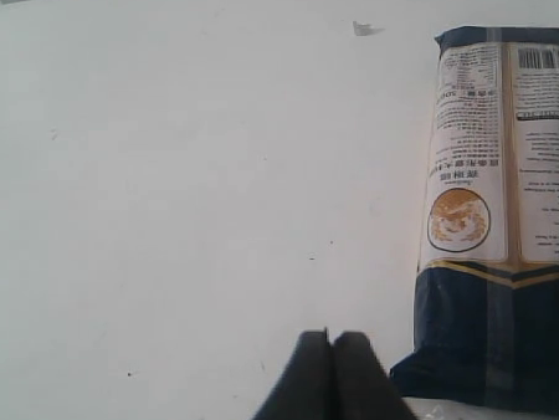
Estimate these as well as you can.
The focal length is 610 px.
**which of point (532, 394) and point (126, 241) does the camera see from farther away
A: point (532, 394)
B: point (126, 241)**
B

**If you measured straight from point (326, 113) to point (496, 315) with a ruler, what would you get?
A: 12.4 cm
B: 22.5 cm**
B

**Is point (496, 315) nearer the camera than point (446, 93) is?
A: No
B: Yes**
B

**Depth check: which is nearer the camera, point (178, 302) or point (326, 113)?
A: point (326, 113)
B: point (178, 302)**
B

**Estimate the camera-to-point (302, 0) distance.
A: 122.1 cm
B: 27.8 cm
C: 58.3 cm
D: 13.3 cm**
C

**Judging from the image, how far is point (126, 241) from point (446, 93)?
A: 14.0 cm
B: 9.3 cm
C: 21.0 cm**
C

